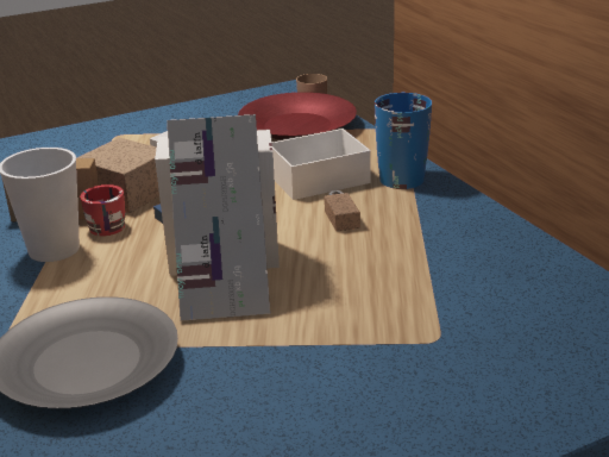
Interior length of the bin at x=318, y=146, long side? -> 104 millimetres
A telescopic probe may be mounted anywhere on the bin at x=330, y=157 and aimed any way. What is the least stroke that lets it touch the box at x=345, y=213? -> 47 millimetres
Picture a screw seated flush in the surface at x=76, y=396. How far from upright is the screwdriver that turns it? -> 22 deg
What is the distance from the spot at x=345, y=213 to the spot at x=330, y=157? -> 191 millimetres
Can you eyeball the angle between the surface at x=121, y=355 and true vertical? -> 90 deg
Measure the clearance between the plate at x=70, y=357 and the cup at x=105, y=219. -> 161 millimetres
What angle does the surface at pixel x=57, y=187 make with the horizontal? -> 83 deg
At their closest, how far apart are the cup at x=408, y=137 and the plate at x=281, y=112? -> 115 millimetres
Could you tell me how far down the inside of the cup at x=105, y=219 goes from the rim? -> 42 millimetres
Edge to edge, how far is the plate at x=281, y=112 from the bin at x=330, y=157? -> 49 millimetres
